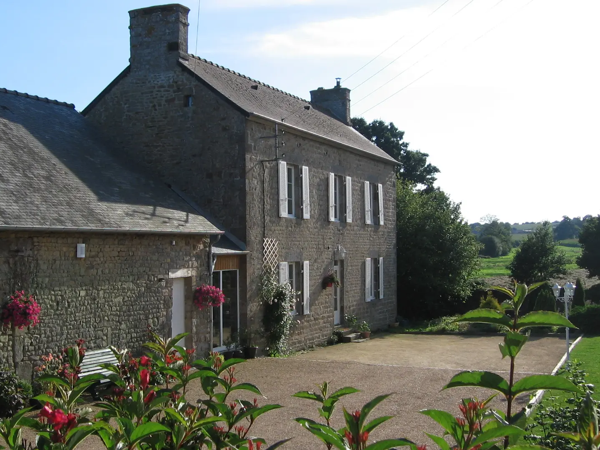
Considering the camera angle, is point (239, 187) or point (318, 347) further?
point (318, 347)

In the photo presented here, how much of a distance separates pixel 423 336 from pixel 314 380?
975cm

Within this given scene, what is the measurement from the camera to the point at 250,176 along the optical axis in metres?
15.0

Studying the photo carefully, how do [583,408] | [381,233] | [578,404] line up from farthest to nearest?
[381,233] → [578,404] → [583,408]

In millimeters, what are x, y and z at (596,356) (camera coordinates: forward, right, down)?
(14788, 6425, 2846)

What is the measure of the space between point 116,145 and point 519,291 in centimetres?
1415

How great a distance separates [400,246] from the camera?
24.4m

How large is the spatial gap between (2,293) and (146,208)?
3.82 metres

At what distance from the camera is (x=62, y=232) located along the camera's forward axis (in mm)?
10365

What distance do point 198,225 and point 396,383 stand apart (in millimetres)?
4863

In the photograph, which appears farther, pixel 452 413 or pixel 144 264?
pixel 144 264

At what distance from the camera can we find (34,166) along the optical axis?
11.6 meters

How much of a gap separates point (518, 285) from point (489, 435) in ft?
2.61

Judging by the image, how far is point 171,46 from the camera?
51.8 ft

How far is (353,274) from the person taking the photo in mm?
19898

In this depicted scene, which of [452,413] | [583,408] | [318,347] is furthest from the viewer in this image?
[318,347]

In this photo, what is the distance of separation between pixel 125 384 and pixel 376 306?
1829 centimetres

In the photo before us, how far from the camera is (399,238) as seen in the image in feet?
80.1

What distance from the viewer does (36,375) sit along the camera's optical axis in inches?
391

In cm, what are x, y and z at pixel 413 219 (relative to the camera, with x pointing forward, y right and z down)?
(2465, 415, -21)

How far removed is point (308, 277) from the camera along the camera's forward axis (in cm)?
1733

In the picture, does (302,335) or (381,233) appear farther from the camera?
(381,233)

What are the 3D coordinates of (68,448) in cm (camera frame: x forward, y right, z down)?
(241, -84, 81)
